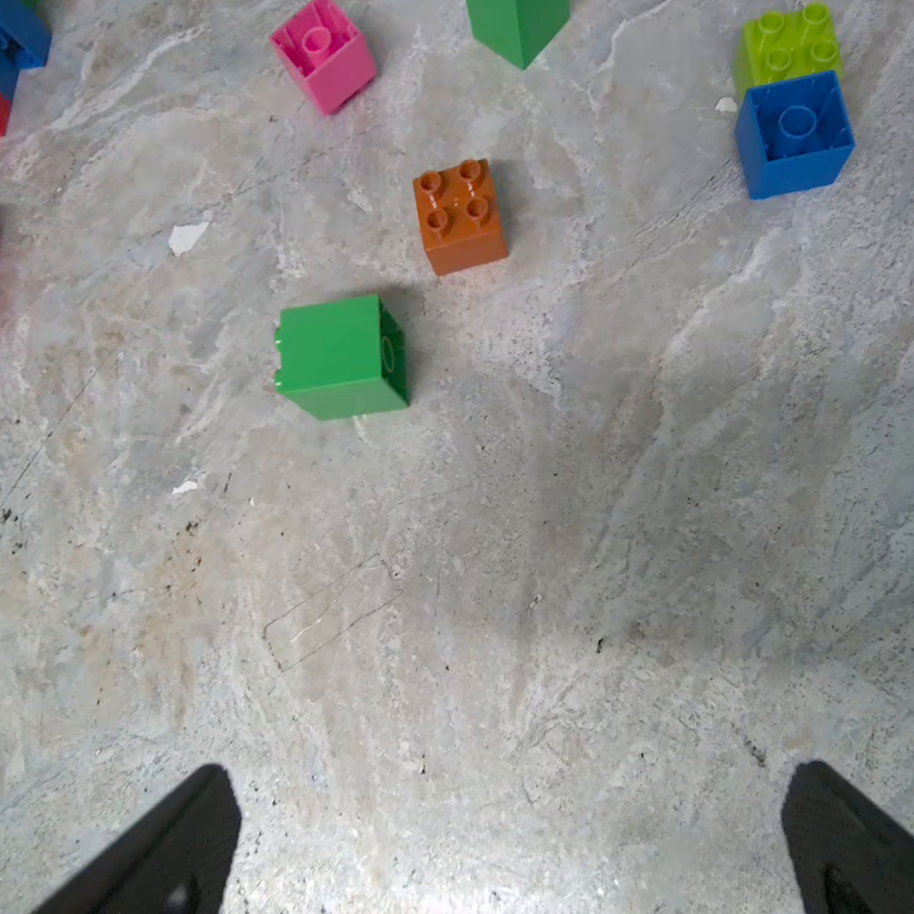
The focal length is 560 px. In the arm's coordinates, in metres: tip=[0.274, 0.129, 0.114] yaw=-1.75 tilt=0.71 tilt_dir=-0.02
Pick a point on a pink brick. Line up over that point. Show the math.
Pink brick: at (325, 51)
Where the gripper would land: (542, 704)
Offset right in the picture ~ -0.093 m
Offset up in the picture ~ 0.256 m
Picture right, in the arm's axes = (cos(yaw), sin(yaw)) = (cos(-1.75), sin(-1.75)) = (-0.178, -0.984)
Picture up, in the arm's axes = (-sin(yaw), cos(yaw)) = (0.984, -0.178)
Move = offset right * picture right + offset up * picture up = -0.093 * (-0.178, -0.984) + 0.256 * (0.984, -0.178) = (0.268, 0.046) m
New position = tip + move = (0.274, 0.129) + (0.268, 0.046) = (0.542, 0.175) m
Distance to move = sqrt(0.268**2 + 0.046**2) = 0.272 m
Lined up already (within 0.02 m)? 0.272 >= 0.02, so no
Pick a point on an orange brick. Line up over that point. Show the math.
Orange brick: at (463, 239)
Where the gripper would land: (542, 704)
Offset right in the picture ~ -0.029 m
Offset up in the picture ~ 0.167 m
Picture right, in the arm's axes = (cos(yaw), sin(yaw)) = (cos(-1.75), sin(-1.75)) = (-0.178, -0.984)
Picture up, in the arm's axes = (-sin(yaw), cos(yaw)) = (0.984, -0.178)
Move = offset right * picture right + offset up * picture up = -0.029 * (-0.178, -0.984) + 0.167 * (0.984, -0.178) = (0.169, -0.001) m
New position = tip + move = (0.274, 0.129) + (0.169, -0.001) = (0.443, 0.128) m
Distance to move = sqrt(0.169**2 + (-0.001)**2) = 0.169 m
Lined up already (within 0.02 m)? 0.169 >= 0.02, so no
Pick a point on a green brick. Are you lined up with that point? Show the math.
Green brick: at (341, 343)
Where the gripper would land: (542, 704)
Offset right in the picture ~ -0.070 m
Offset up in the picture ~ 0.119 m
Picture right, in the arm's axes = (cos(yaw), sin(yaw)) = (cos(-1.75), sin(-1.75)) = (-0.178, -0.984)
Picture up, in the arm's axes = (-sin(yaw), cos(yaw)) = (0.984, -0.178)
Move = offset right * picture right + offset up * picture up = -0.070 * (-0.178, -0.984) + 0.119 * (0.984, -0.178) = (0.130, 0.048) m
New position = tip + move = (0.274, 0.129) + (0.130, 0.048) = (0.404, 0.177) m
Distance to move = sqrt(0.130**2 + 0.048**2) = 0.139 m
Lined up (within 0.02 m)? 0.139 >= 0.02, so no
